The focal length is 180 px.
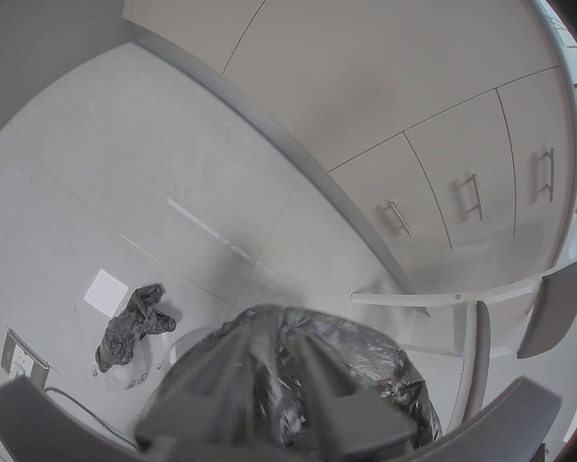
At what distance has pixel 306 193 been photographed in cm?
58.7

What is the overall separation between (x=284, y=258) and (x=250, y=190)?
0.201 meters

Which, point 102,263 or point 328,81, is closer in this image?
point 102,263

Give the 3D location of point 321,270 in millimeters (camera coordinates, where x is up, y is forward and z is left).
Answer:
(-122, 560, -105)

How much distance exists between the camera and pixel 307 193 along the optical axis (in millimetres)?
591

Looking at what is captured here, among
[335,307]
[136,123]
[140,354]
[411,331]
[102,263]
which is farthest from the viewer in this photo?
[411,331]

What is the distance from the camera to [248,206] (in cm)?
44.5

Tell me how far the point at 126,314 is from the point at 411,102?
625 millimetres

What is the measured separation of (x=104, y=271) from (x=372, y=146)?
613 mm

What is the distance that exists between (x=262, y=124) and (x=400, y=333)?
1.257 metres

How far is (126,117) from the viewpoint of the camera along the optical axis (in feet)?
0.926

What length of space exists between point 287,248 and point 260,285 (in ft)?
0.422

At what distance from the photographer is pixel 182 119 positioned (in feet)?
1.225

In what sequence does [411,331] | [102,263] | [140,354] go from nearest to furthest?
[140,354] → [102,263] → [411,331]

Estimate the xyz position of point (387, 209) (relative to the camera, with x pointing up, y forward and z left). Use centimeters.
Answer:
(6.6, 51.3, -29.7)

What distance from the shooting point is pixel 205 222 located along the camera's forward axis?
368mm

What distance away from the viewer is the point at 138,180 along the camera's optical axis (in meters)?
0.292

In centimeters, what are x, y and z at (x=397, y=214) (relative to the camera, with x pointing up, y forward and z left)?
(5.0, 48.5, -31.5)

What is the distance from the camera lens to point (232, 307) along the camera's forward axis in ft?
1.204

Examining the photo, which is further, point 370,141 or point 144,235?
point 370,141

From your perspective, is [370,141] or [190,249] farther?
[370,141]

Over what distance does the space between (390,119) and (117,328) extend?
61.1 centimetres

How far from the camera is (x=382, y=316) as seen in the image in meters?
0.769
